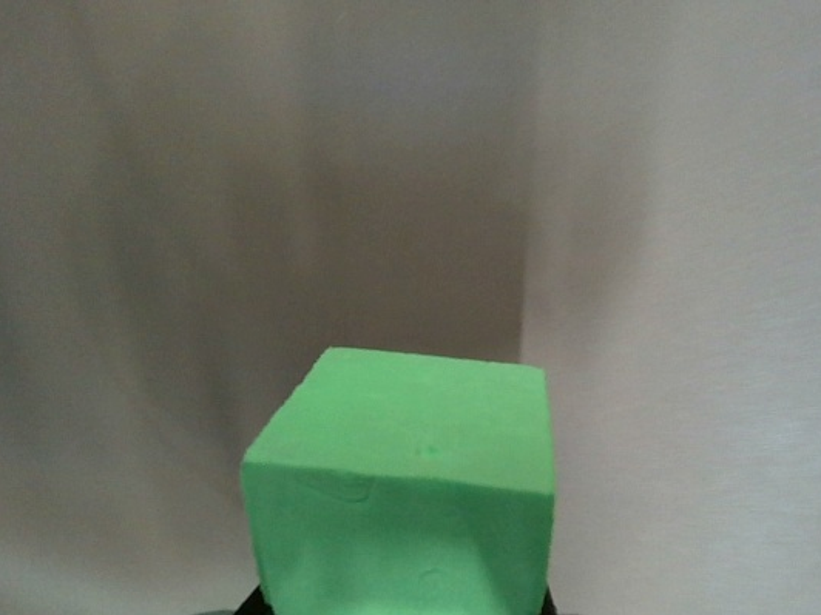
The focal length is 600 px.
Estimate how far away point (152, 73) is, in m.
0.23
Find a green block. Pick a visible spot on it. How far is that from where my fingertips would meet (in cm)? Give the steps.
Where the fingertips would meet: at (410, 602), depth ≈ 16.4 cm
Green block: at (400, 481), depth ≈ 11.2 cm
Ahead = object depth - fingertip depth = 11.2 - 16.4 = -5.2 cm
Right of the fingertips ≈ 0.1 cm
Down from the fingertips ≈ -4.2 cm
Straight-line distance = sqrt(ahead^2 + right^2 + down^2) = sqrt((-5.2)^2 + 0.1^2 + (-4.2)^2) = 6.7 cm
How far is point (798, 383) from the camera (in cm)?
19.7
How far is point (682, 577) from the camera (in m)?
0.23
